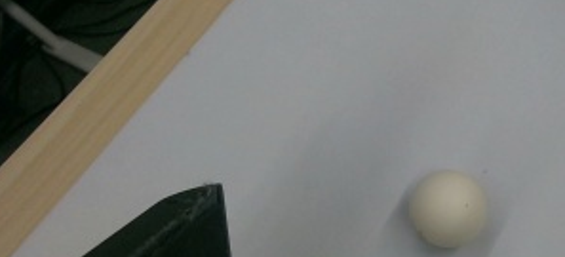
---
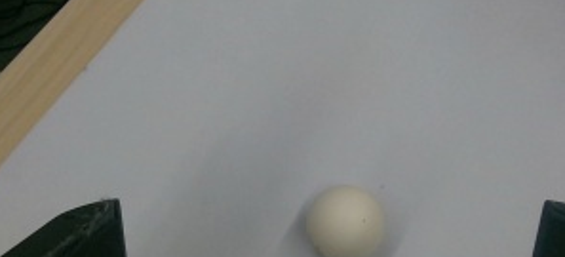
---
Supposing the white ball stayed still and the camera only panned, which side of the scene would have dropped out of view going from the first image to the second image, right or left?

Left

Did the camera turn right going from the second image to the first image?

No

